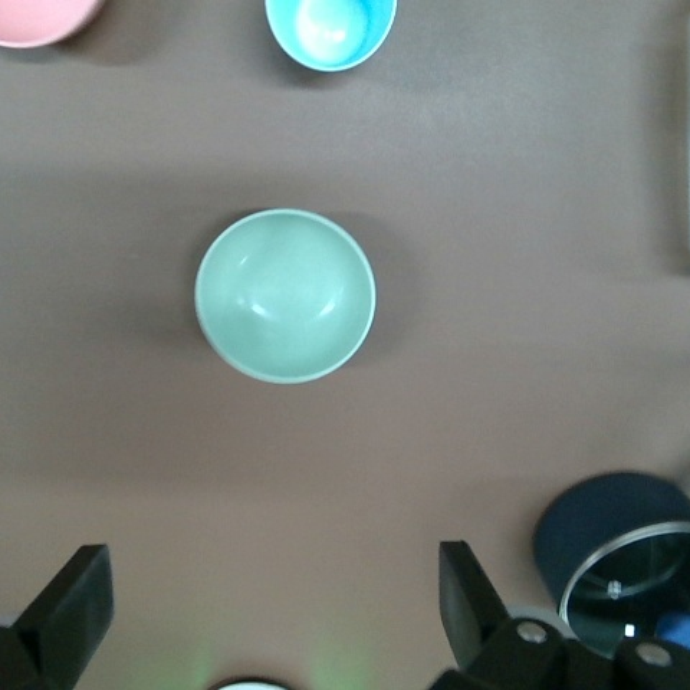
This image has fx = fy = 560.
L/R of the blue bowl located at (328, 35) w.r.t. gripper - Right
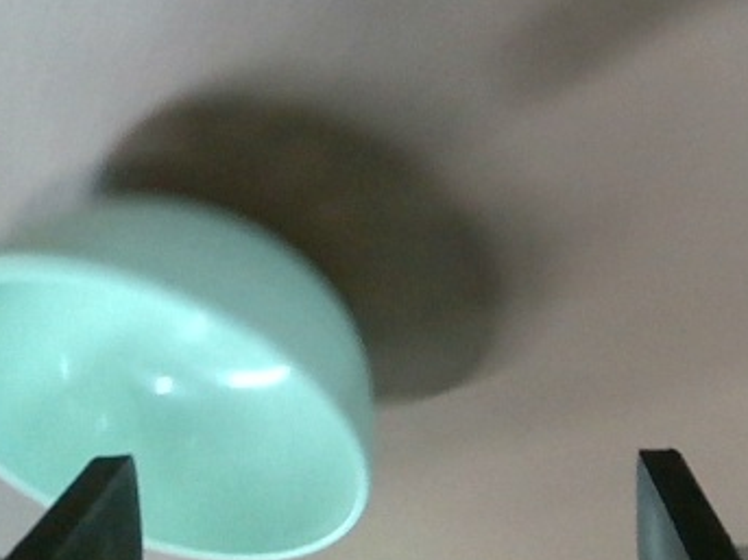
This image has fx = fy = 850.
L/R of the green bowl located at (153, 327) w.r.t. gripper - Left
